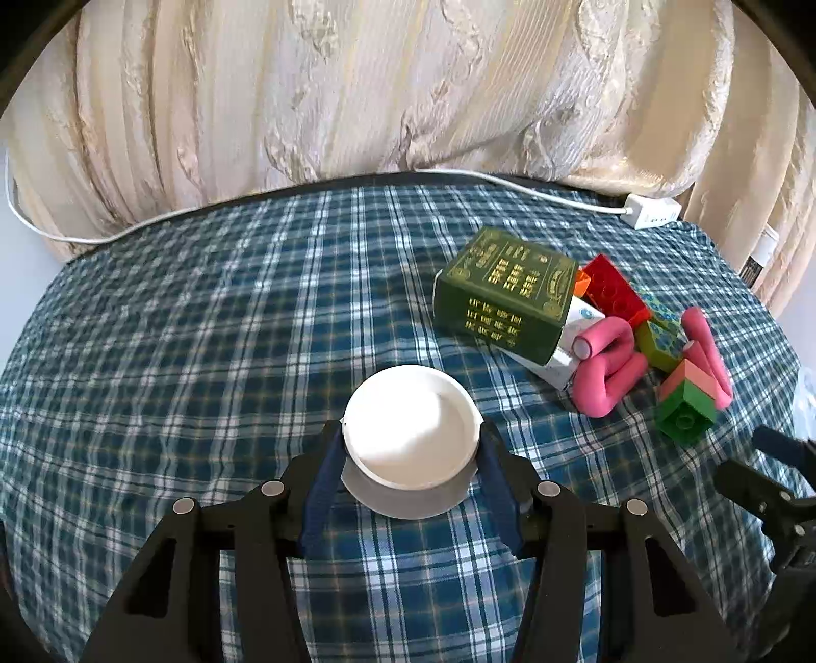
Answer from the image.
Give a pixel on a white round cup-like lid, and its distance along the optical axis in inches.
(412,427), 4.5 inches
